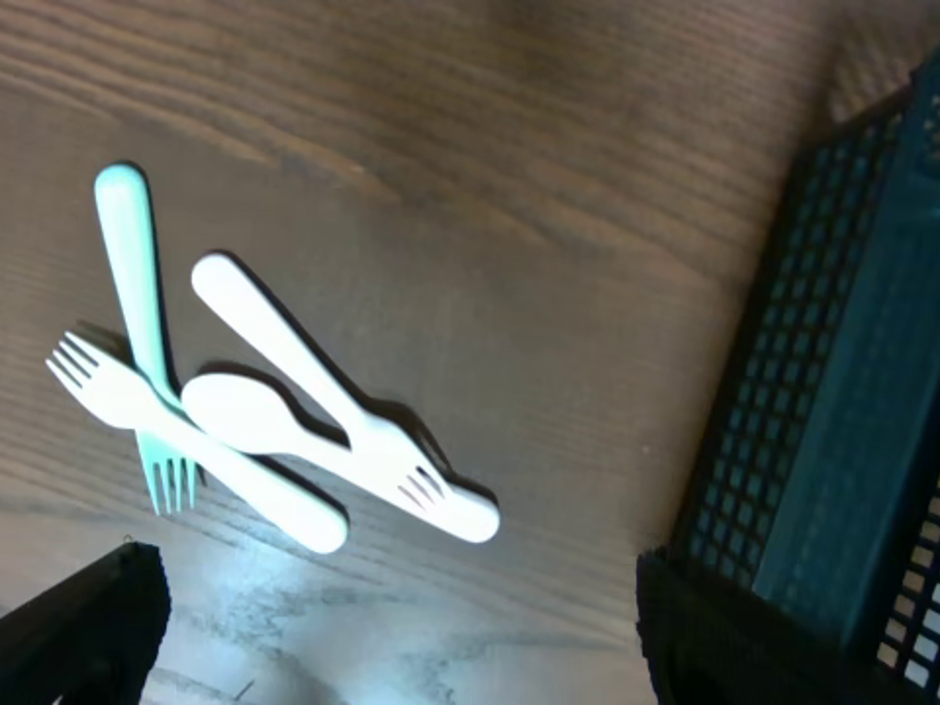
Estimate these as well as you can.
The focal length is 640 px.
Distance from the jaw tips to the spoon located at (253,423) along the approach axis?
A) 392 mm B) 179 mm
B)
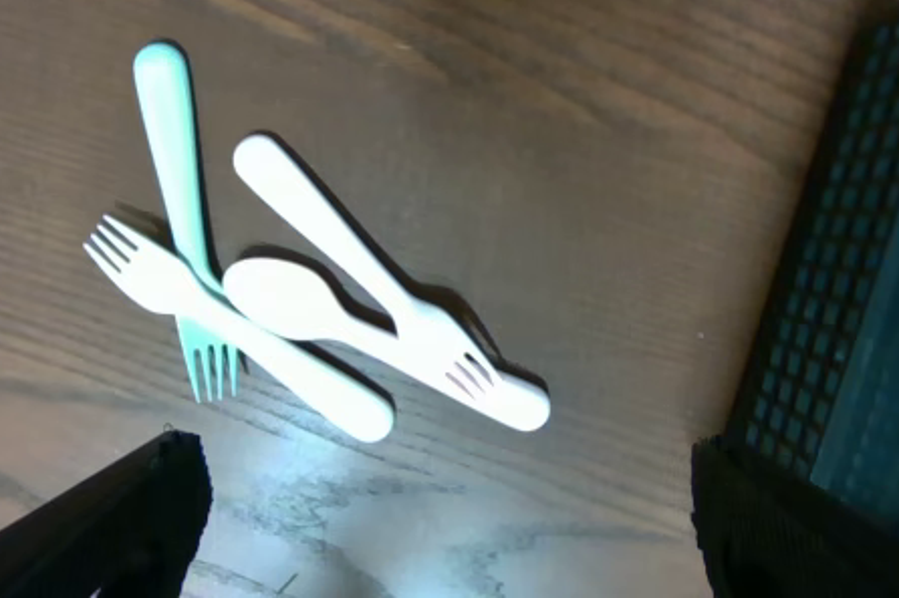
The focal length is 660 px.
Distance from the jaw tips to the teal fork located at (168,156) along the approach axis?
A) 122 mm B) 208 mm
B)
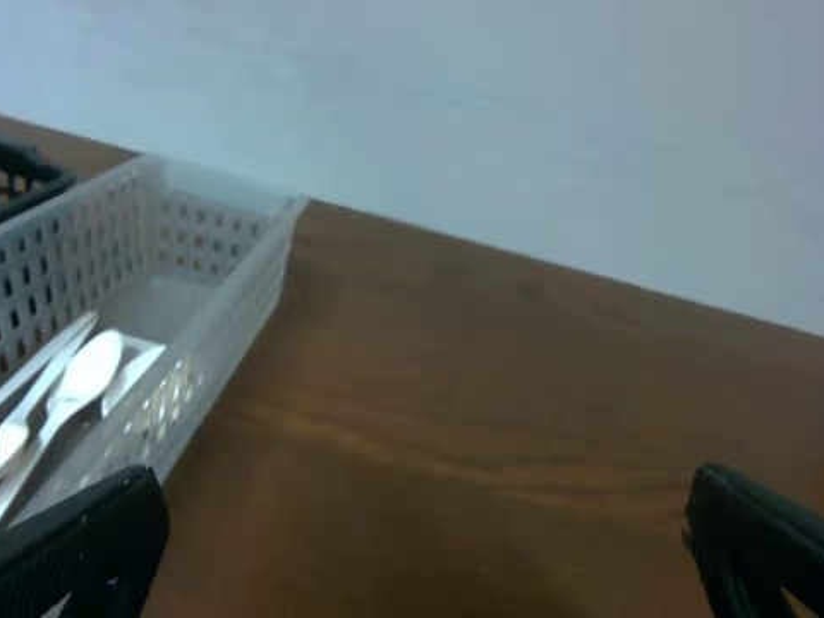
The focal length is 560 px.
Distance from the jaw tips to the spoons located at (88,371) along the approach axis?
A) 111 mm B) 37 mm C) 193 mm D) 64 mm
C)
